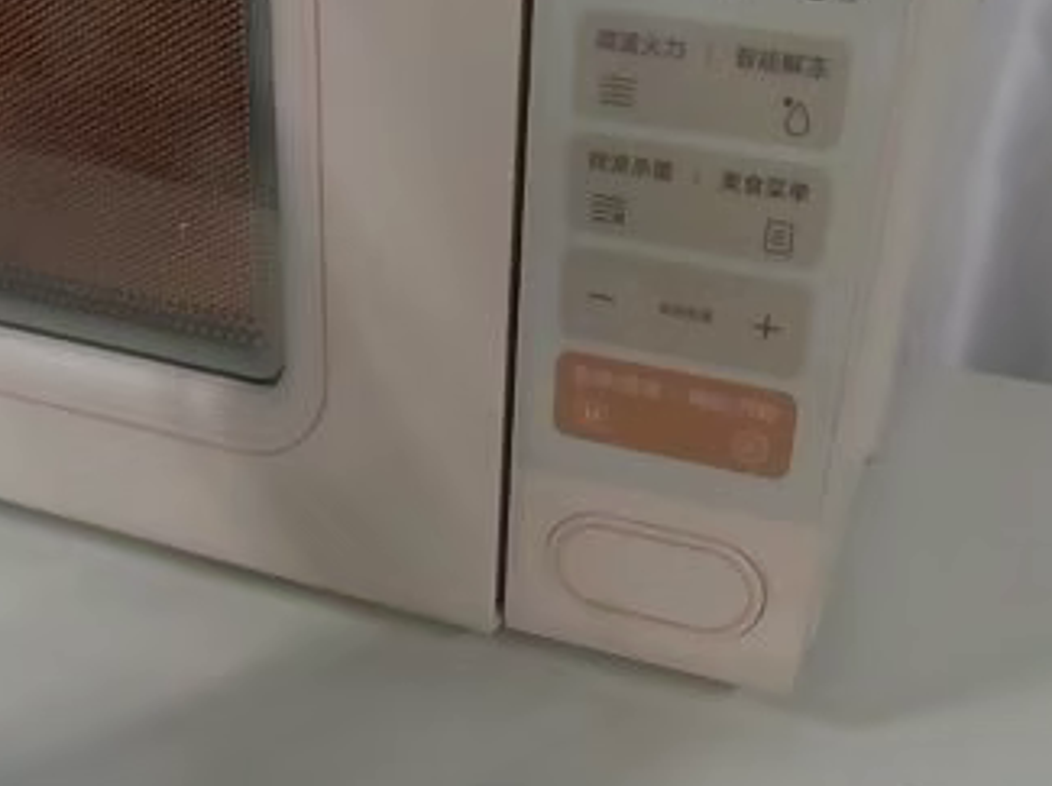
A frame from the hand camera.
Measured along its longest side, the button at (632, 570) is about 2 in.
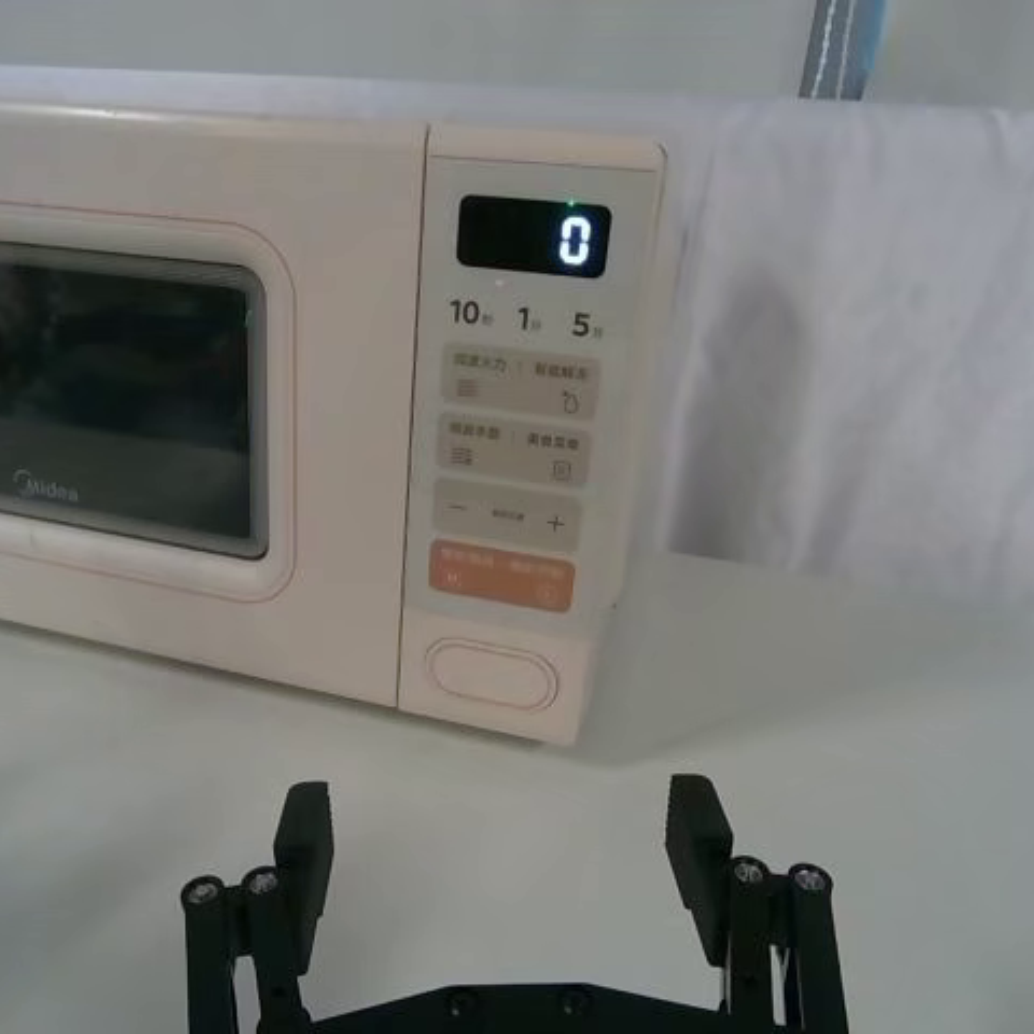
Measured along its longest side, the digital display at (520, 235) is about 2 in.
